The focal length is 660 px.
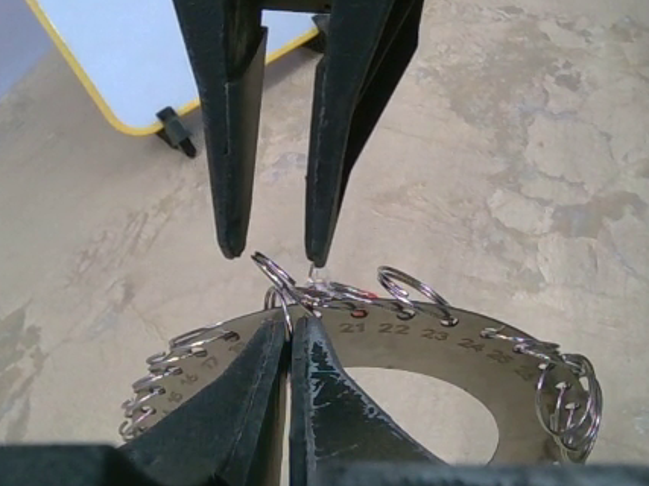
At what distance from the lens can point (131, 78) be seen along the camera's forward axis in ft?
1.612

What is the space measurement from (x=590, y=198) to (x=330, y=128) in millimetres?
248

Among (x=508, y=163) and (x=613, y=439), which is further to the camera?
(x=508, y=163)

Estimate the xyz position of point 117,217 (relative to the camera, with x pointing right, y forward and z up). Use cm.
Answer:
(-15.2, 48.0, 1.9)

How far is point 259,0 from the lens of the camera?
0.570ft

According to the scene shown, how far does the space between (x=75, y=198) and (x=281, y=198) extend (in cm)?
19.1

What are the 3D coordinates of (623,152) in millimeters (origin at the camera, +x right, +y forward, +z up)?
(168, 364, 51)

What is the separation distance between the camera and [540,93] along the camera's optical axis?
0.423m

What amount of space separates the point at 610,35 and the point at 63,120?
0.487 meters

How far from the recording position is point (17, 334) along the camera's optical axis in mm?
426

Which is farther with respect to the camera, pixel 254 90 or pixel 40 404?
pixel 40 404

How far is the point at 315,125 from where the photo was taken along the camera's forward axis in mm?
150

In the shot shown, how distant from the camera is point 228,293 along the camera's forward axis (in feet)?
1.272

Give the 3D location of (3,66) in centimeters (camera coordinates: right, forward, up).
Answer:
(-37.9, 76.5, 21.0)

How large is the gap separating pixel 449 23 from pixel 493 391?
1.319 feet

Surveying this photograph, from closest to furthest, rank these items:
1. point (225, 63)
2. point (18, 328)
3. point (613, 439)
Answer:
1. point (225, 63)
2. point (613, 439)
3. point (18, 328)

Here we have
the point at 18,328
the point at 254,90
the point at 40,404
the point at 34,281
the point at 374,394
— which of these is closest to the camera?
the point at 254,90

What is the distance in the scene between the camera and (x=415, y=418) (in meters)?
0.294

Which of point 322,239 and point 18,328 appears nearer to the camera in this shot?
point 322,239

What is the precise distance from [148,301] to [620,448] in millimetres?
275

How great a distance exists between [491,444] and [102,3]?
41.5 cm

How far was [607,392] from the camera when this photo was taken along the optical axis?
274mm

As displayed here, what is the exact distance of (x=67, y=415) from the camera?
0.362 metres
